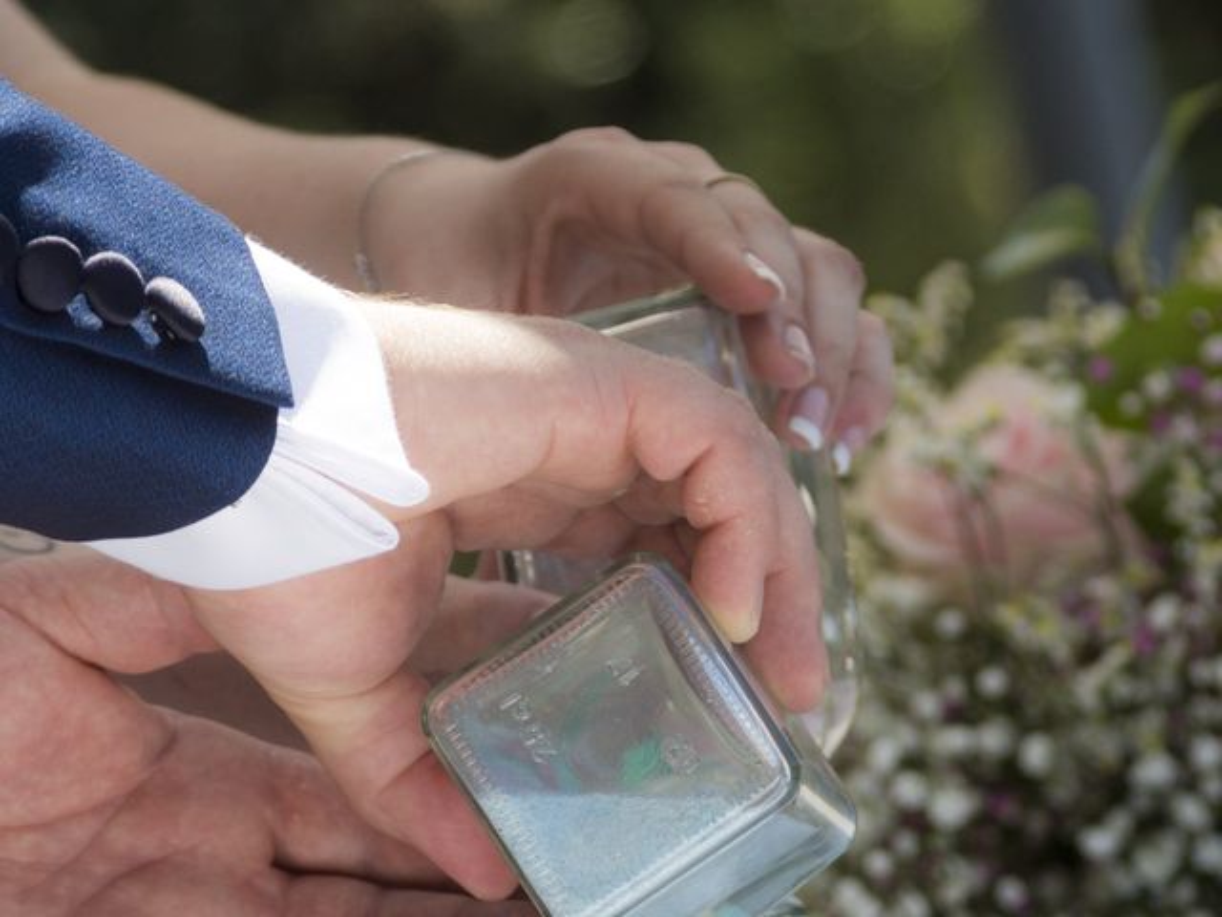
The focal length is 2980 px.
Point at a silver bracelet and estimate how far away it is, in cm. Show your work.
Location: (367, 203)
Endpoints: (358, 276), (403, 153)
Span in pixels = sqrt((403 - 358)^2 + (276 - 153)^2) = 131 px
True span ≈ 3.7 cm
Depth = focal length * true span / span in pixels = 2980 * 3.7 / 131 = 84.2 cm
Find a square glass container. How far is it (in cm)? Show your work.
Location: (810, 474)
Endpoints: (634, 302), (848, 726)
Span in pixels = sqrt((848 - 634)^2 + (726 - 302)^2) = 475 px
True span ≈ 11.5 cm
Depth = focal length * true span / span in pixels = 2980 * 11.5 / 475 = 72.1 cm
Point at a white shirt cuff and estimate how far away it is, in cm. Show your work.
Location: (302, 459)
Endpoints: (245, 585), (359, 314)
Span in pixels = sqrt((359 - 245)^2 + (585 - 314)^2) = 294 px
True span ≈ 5.7 cm
Depth = focal length * true span / span in pixels = 2980 * 5.7 / 294 = 57.8 cm
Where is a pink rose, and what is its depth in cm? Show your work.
Location: (1014, 497)
Endpoints: (862, 501), (1131, 472)
Span in pixels = sqrt((1131 - 862)^2 + (501 - 472)^2) = 271 px
True span ≈ 8.4 cm
Depth = focal length * true span / span in pixels = 2980 * 8.4 / 271 = 92.4 cm
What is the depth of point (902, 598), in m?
0.917
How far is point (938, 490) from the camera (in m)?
0.927
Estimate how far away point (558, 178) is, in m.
0.796
